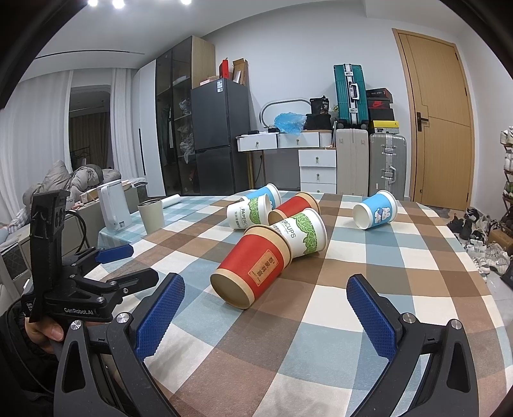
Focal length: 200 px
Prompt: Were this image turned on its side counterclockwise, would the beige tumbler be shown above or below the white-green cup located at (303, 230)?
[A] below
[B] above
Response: A

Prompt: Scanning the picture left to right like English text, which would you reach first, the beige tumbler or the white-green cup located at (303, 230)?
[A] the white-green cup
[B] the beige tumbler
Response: B

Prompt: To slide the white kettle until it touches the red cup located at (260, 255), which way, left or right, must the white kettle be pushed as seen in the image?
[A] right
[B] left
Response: A

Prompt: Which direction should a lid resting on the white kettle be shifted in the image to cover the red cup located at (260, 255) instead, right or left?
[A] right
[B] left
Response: A

